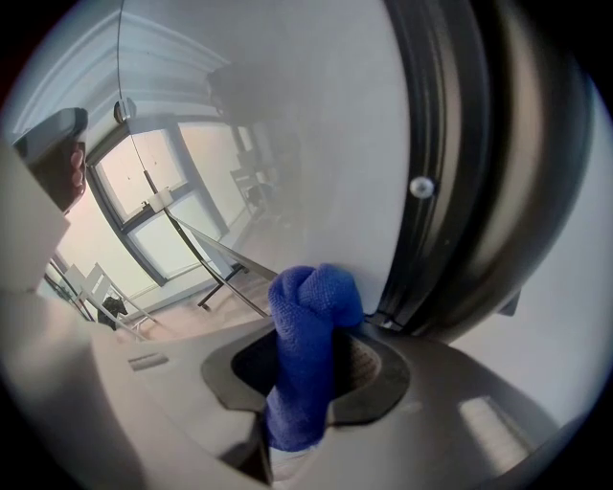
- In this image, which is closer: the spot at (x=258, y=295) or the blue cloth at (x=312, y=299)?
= blue cloth at (x=312, y=299)
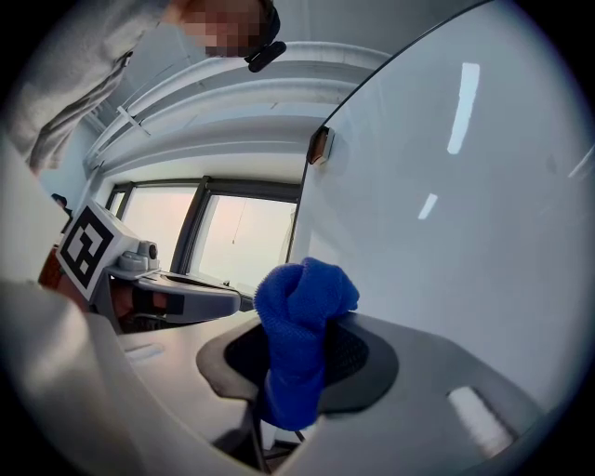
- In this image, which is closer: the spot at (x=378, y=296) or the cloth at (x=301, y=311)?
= cloth at (x=301, y=311)
